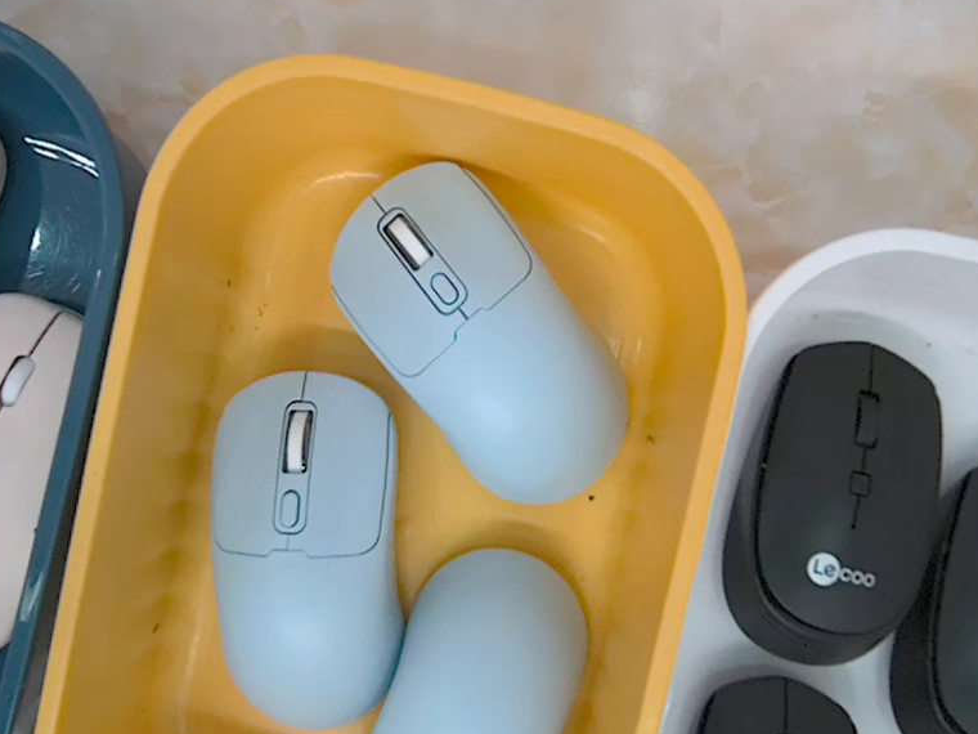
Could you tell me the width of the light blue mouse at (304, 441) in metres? 0.055
